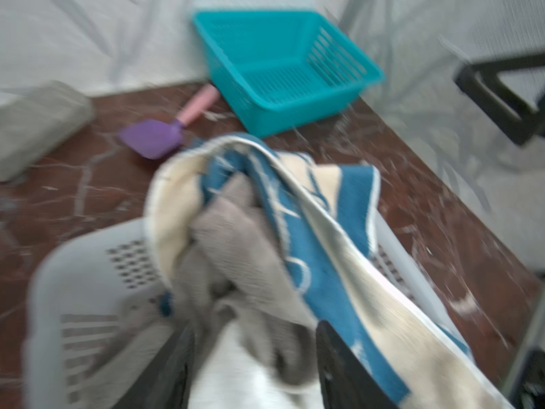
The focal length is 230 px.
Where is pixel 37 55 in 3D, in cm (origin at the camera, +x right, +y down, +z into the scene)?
(-36.7, -21.8, 32.9)

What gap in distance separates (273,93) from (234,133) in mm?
169

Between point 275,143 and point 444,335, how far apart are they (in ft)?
1.222

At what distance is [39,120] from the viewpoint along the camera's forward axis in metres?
0.296

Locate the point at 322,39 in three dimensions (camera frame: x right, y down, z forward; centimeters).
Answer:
(12.4, -39.0, 59.1)

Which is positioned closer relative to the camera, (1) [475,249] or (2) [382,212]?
(2) [382,212]

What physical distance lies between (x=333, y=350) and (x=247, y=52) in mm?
599

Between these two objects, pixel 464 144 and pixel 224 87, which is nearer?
pixel 224 87

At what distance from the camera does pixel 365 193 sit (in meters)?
0.286

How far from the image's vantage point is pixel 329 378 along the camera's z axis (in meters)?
0.081

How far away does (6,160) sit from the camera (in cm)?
26.6

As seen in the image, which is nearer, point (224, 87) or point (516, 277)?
point (224, 87)

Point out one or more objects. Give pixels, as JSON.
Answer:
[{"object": "small grey towel", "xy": [230, 240]}]

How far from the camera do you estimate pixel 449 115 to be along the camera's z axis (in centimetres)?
57.6

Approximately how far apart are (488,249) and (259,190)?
56.1 centimetres

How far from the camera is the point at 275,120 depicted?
1.382ft

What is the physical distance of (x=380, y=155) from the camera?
21.93 inches

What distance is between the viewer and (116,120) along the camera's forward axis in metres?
0.376
